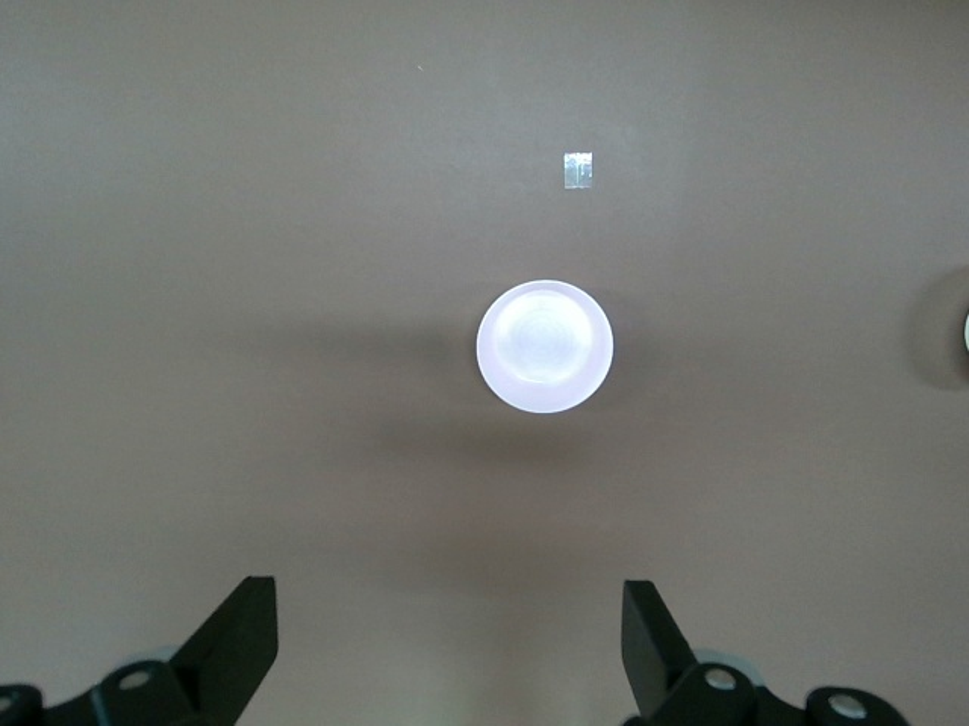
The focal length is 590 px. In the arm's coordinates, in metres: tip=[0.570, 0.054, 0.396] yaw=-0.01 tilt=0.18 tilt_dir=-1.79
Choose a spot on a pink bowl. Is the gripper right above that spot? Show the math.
Pink bowl: at (545, 345)
Where the gripper would land: (493, 324)
Offset right in the image: about 0.048 m
Offset up in the image: about -0.022 m
Image right, in the arm's axes = (cos(yaw), sin(yaw)) = (cos(-0.01), sin(-0.01)) = (1.000, -0.010)
Image up, in the arm's axes = (-sin(yaw), cos(yaw)) = (0.010, 1.000)
Move = offset right * image right + offset up * image up = 0.048 * (1.000, -0.010) + (-0.022) * (0.010, 1.000) = (0.048, -0.022) m
Goal = tip + move = (0.570, 0.054) + (0.048, -0.022) = (0.618, 0.032) m
Distance to move = sqrt(0.048^2 + (-0.022)^2) = 0.053 m
Lined up (within 0.02 m)? 0.053 >= 0.02, so no
